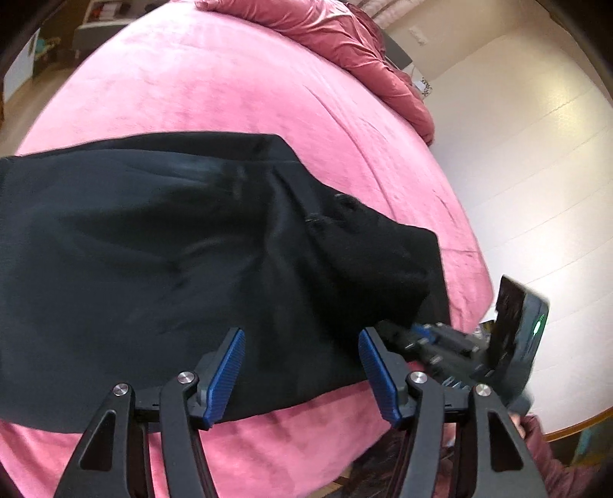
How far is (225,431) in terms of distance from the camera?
15.0cm

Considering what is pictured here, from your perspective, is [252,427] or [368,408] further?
[368,408]

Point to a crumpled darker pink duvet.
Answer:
[345,42]

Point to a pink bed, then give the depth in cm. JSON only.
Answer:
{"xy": [210, 84], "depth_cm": 26.3}

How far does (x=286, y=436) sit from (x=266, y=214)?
0.681 feet

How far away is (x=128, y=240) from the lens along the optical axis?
0.134 metres

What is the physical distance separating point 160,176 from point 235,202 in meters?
0.073

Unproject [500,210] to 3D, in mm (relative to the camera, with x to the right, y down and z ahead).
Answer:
(1643, -470, 1403)

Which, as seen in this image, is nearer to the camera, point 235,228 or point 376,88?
point 235,228

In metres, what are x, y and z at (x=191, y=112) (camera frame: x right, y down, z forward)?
(-0.138, -0.194, 0.226)

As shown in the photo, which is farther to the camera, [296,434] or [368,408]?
[368,408]

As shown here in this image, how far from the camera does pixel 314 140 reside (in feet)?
1.149

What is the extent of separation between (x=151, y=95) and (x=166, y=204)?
0.199m

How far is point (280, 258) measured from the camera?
0.207 metres

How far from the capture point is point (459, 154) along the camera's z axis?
5.321 ft

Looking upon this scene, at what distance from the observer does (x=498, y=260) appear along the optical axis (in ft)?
4.830

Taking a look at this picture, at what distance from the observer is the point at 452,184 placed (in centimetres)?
173.1

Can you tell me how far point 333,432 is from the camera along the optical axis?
0.202 metres

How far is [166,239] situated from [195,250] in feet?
0.080
